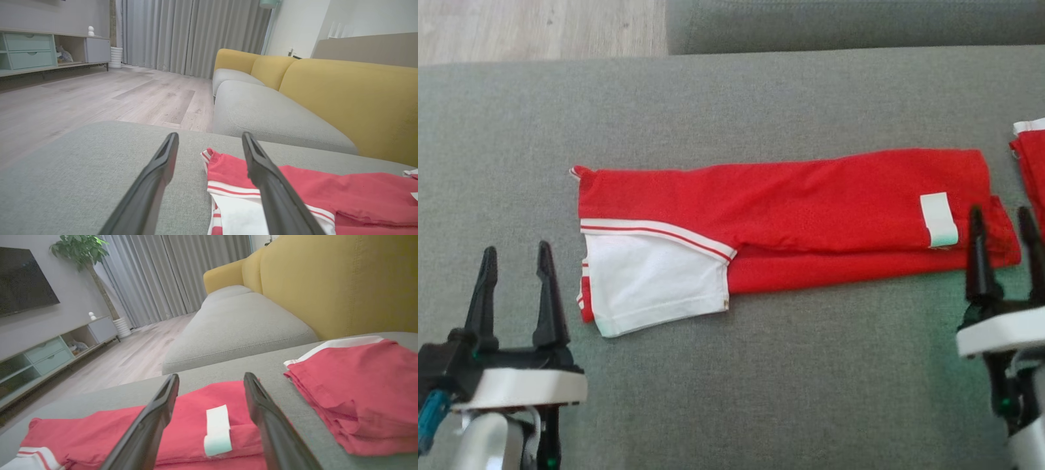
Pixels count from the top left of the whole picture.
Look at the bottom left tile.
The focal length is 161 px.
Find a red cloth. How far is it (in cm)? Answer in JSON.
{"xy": [196, 418], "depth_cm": 20.6}
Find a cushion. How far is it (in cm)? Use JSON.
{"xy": [244, 326], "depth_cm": 59.3}
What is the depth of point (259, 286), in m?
1.43
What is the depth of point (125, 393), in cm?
37.0
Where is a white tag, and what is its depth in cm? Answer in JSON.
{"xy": [217, 430], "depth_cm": 16.1}
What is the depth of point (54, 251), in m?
2.22
